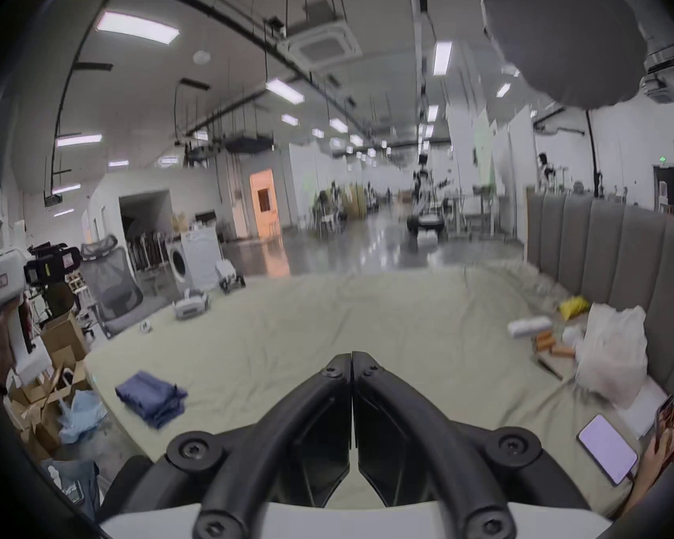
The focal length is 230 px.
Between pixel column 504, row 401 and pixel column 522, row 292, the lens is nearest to pixel column 504, row 401.
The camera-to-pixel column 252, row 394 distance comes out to 0.48 metres.
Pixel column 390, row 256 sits 3.24 metres from the camera.
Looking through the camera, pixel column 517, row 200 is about 2.46 metres away.
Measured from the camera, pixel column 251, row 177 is 7.28 metres away.
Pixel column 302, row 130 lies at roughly 7.12 metres from the camera.
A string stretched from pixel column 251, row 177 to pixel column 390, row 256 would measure 6.36 metres.
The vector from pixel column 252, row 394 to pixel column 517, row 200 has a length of 3.66 metres.
